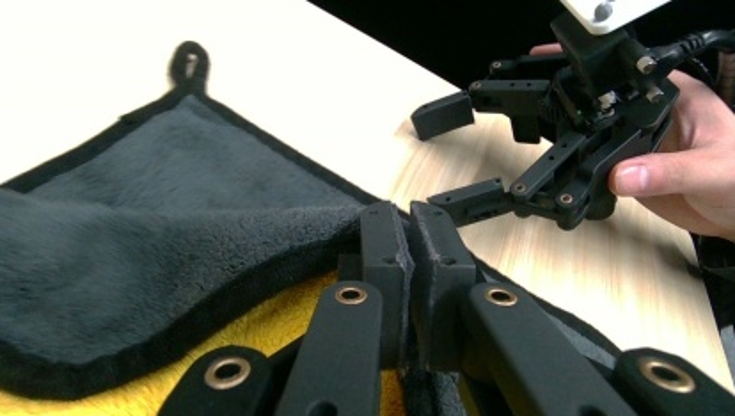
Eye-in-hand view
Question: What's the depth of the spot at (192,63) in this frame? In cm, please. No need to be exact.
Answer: Close to 25 cm.

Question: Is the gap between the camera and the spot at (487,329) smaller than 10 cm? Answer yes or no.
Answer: yes

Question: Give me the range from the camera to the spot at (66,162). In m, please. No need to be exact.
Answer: 0.17 m.

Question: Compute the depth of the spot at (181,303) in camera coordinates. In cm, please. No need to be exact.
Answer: 13 cm.

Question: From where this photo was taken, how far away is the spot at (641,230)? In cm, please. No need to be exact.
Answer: It's roughly 30 cm from the lens.

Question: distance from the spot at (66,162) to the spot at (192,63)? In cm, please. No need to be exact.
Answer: Looks like 11 cm.

